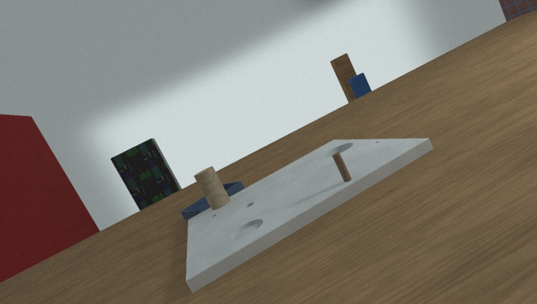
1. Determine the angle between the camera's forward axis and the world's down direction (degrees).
82
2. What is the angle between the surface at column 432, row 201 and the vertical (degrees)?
90
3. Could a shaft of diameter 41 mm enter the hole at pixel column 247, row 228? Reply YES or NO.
NO
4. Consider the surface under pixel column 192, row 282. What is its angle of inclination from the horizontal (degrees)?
89
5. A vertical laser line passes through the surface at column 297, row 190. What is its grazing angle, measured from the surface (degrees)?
90
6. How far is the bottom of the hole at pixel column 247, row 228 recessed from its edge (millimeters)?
4
